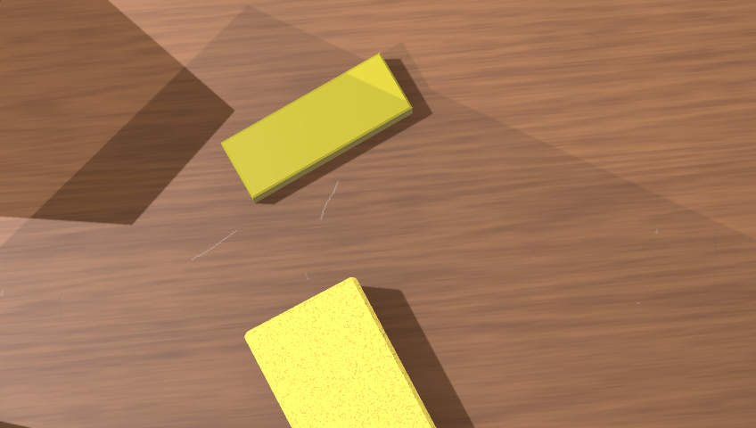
> How far off is the block @ [316, 127] from whoever took this picture? Round it.
103 cm
> What's the range from the camera to pixel [434, 125]? Round it.
104 cm
> Can you tell how far pixel [291, 348] is from the camera? Round it.
99 cm
> How far away from the viewer does pixel [254, 145] sit? Round it.
103 cm
> At what distance from the camera does pixel [298, 151] appear? Round it.
103 cm
> Looking at this photo, what's the depth of pixel [341, 370]? Round it.
99 cm
> For this image, determine the depth of pixel [629, 190]. Round it.
104 cm
